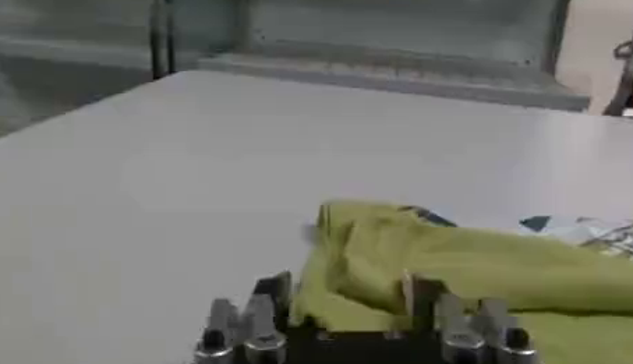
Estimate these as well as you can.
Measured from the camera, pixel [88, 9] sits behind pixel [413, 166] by 109.5 cm.
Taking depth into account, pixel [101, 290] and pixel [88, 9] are 154.6 cm apart.
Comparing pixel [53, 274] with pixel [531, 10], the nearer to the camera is pixel [53, 274].
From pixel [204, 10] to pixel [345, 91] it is 65.9 cm.
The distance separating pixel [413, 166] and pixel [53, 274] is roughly 27.6 cm.
